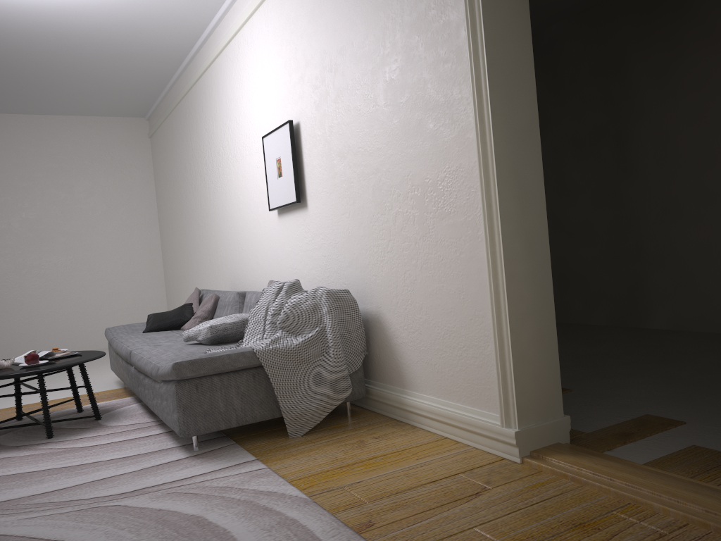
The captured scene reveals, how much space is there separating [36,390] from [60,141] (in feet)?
18.6

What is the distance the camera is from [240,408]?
10.8 ft

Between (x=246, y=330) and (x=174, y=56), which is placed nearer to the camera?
(x=246, y=330)

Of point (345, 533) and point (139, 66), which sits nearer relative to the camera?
point (345, 533)

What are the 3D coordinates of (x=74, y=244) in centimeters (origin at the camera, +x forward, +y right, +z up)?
(849, -423, 37)

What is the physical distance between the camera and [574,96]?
650cm

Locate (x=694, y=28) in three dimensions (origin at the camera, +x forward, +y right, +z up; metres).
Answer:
(5.31, 2.63, 2.07)

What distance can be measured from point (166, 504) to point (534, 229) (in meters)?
1.91

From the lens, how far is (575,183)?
6.60 metres

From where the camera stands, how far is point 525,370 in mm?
2671

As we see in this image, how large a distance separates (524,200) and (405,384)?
4.20 feet

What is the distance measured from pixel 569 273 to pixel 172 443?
472 cm

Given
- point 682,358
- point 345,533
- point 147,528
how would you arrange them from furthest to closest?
point 682,358 > point 147,528 > point 345,533

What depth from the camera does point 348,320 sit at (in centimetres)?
359

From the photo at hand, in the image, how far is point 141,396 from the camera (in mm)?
4102

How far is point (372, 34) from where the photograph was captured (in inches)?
133

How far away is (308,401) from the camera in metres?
3.36

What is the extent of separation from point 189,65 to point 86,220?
311 cm

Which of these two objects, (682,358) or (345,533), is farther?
(682,358)

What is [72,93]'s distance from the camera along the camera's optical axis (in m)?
7.50

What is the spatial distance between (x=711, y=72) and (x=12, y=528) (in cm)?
569

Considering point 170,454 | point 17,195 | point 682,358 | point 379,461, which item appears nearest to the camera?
point 379,461

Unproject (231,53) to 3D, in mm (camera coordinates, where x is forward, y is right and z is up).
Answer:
(5476, -1354, 1913)
